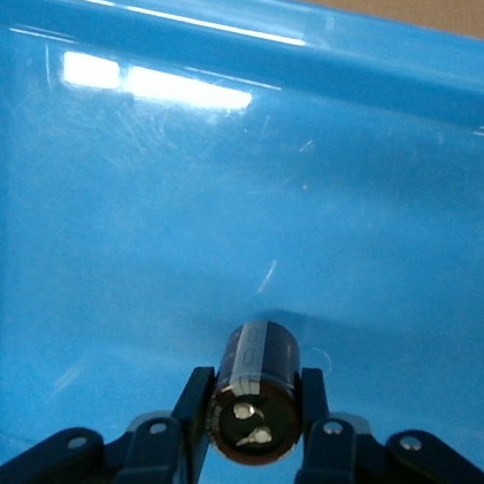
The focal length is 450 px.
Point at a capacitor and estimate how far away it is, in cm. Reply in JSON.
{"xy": [253, 415], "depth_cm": 13.2}
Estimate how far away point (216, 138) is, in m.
0.168
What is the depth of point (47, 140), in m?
0.176
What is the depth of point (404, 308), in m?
0.181
